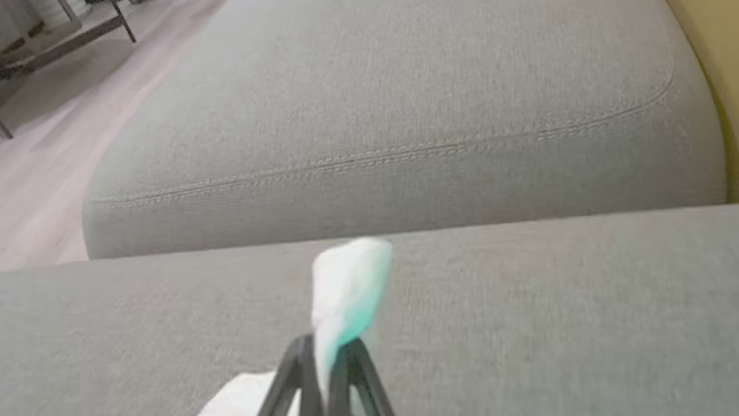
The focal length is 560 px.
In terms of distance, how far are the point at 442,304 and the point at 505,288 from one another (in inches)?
1.04

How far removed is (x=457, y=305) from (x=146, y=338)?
6.05 inches

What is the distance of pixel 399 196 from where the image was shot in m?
0.439

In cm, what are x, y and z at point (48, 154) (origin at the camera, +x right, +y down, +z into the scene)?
(-96.6, -16.4, 166.1)

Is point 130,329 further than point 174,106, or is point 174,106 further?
point 174,106

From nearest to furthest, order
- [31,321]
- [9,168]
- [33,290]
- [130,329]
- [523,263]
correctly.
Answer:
[523,263] < [130,329] < [31,321] < [33,290] < [9,168]

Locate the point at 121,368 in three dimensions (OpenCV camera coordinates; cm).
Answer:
(-11.8, 7.5, 25.0)

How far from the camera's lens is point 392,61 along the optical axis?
49.7cm

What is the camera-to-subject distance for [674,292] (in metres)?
0.213

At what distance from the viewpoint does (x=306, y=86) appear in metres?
0.510

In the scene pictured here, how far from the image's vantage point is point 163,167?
506mm

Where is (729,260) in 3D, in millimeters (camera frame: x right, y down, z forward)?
(137, 20, 224)

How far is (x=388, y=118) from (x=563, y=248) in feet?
0.753

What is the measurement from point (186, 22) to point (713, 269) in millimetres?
2480

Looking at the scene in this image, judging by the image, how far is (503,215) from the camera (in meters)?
0.425

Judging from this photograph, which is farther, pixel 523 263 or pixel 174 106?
pixel 174 106

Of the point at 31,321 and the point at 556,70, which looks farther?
the point at 556,70

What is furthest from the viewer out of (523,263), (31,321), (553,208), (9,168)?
(9,168)

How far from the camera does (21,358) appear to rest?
11.04 inches

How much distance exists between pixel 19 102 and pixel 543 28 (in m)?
2.346

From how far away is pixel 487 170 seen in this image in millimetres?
423

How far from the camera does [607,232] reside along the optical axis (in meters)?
0.257

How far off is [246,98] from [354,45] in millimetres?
109
